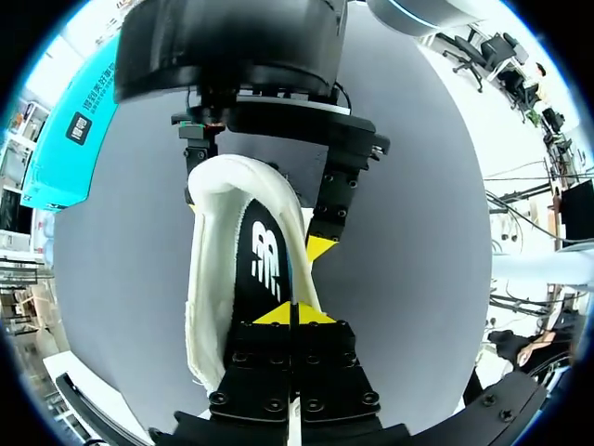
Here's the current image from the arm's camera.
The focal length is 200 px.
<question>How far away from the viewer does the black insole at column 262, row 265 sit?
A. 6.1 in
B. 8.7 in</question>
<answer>A</answer>
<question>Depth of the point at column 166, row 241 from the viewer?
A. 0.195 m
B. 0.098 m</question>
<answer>A</answer>
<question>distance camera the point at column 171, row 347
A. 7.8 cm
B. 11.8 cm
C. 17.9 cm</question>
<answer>C</answer>
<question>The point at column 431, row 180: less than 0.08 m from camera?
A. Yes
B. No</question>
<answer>B</answer>
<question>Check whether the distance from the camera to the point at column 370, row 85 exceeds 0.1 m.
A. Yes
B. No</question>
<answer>A</answer>
